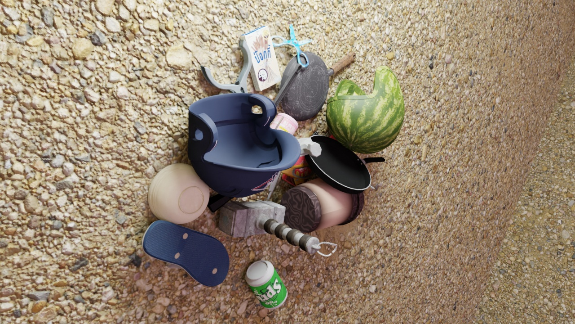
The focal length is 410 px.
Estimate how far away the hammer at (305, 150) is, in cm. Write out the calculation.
Edge pixels: (211, 211), (315, 142)
Real size across the view ≈ 33.1 cm
Apparent size = √((315 - 211)² + (211 - 142)²) = 125 px
Depth = focal length · real size / apparent size = 410 · 33.1 / 125 = 108.6 cm
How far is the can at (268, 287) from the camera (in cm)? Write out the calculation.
Edge pixels: (253, 262), (279, 306)
Real size across the view ≈ 15.0 cm
Apparent size = √((279 - 253)² + (306 - 262)²) = 51 px
Depth = focal length · real size / apparent size = 410 · 15.0 / 51 = 120.6 cm
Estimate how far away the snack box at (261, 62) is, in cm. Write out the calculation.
Edge pixels: (253, 30), (269, 87)
Real size across the view ≈ 15.7 cm
Apparent size = √((269 - 253)² + (87 - 30)²) = 59 px
Depth = focal length · real size / apparent size = 410 · 15.7 / 59 = 109.1 cm
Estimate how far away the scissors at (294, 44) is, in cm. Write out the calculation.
Edge pixels: (271, 36), (309, 64)
Real size across the view ≈ 12.7 cm
Apparent size = √((309 - 271)² + (64 - 36)²) = 47 px
Depth = focal length · real size / apparent size = 410 · 12.7 / 47 = 110.8 cm
